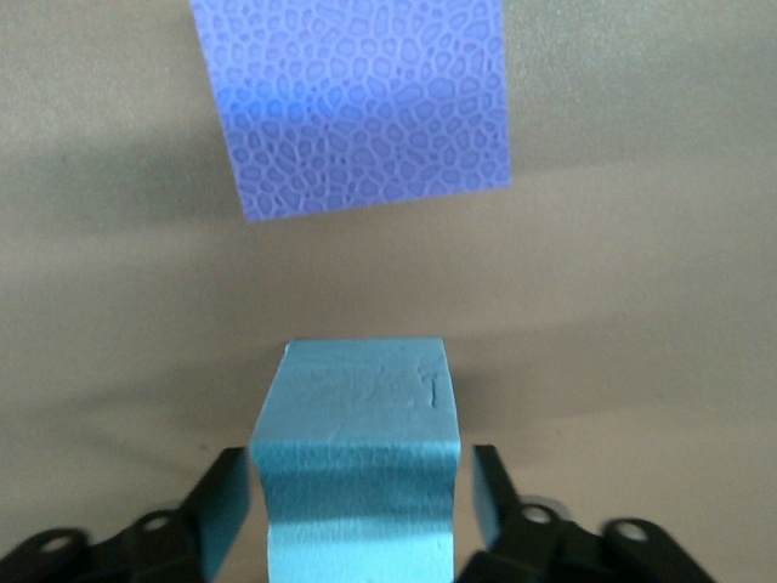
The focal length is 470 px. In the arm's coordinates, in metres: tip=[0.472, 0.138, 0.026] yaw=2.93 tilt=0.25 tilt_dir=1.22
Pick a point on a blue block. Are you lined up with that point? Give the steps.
Blue block: at (358, 486)
Going straight down, the gripper lands at: (360, 464)
Offset right in the picture ≈ 0.003 m
Offset up in the picture ≈ 0.016 m, ignoring height (the point only appears below the landing spot because of the viewpoint)
Picture right, in the arm's axes = (cos(yaw), sin(yaw)) = (cos(2.93), sin(2.93)) = (-0.978, 0.210)
Picture up, in the arm's axes = (-sin(yaw), cos(yaw)) = (-0.210, -0.978)
Move = offset right × picture right + offset up × picture up = 0.003 × (-0.978, 0.210) + 0.016 × (-0.210, -0.978) = (-0.006, -0.015) m
Target = tip + move = (0.472, 0.138) + (-0.006, -0.015) = (0.466, 0.123) m
Length of the move = √((-0.006)² + (-0.015)²) = 0.016 m
Lined up (within 0.02 m)? 0.016 < 0.02, so yes
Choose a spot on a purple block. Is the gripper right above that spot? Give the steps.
Purple block: at (358, 103)
Going straight down, the gripper lands at: (360, 464)
Offset right in the picture ≈ 0.006 m
Offset up in the picture ≈ 0.116 m
Picture right, in the arm's axes = (cos(yaw), sin(yaw)) = (cos(2.93), sin(2.93)) = (-0.978, 0.210)
Picture up, in the arm's axes = (-sin(yaw), cos(yaw)) = (-0.210, -0.978)
Move = offset right × picture right + offset up × picture up = 0.006 × (-0.978, 0.210) + 0.116 × (-0.210, -0.978) = (-0.030, -0.112) m
Target = tip + move = (0.472, 0.138) + (-0.030, -0.112) = (0.442, 0.026) m
Length of the move = √((-0.030)² + (-0.112)²) = 0.116 m
Lined up (within 0.02 m)? 0.116 ≥ 0.02, so no
